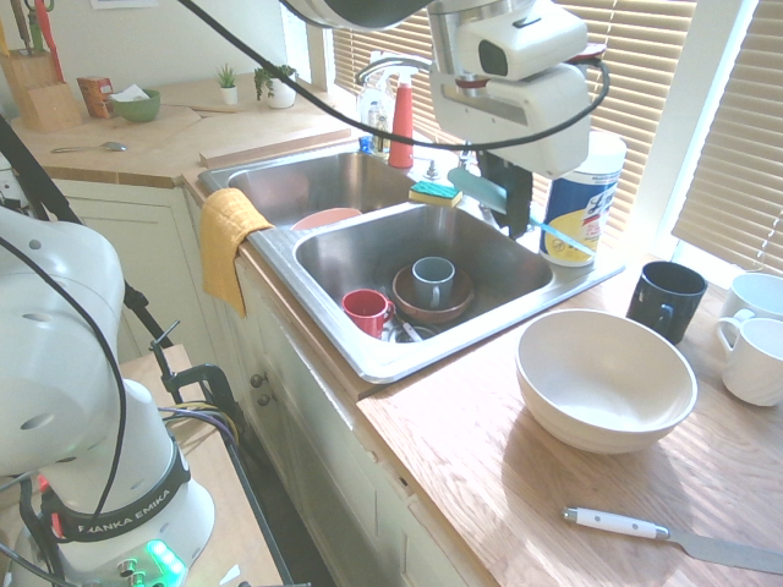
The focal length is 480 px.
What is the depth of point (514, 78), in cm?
33.2
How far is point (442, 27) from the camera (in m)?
0.368
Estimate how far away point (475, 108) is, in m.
0.428
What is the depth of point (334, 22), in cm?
35.9
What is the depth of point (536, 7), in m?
0.349
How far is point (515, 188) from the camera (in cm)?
44.6
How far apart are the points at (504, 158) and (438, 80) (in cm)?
11.2
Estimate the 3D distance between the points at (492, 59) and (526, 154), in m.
0.077
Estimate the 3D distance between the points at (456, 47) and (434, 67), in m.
0.106
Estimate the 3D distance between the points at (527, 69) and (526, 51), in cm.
1.1
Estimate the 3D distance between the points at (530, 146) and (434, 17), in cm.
12.4
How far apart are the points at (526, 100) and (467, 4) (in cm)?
8.2
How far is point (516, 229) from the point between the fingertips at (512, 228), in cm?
2.0
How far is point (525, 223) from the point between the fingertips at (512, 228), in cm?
2.2
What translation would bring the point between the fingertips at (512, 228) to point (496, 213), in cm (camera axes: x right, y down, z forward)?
-1.8, -1.5, -0.5
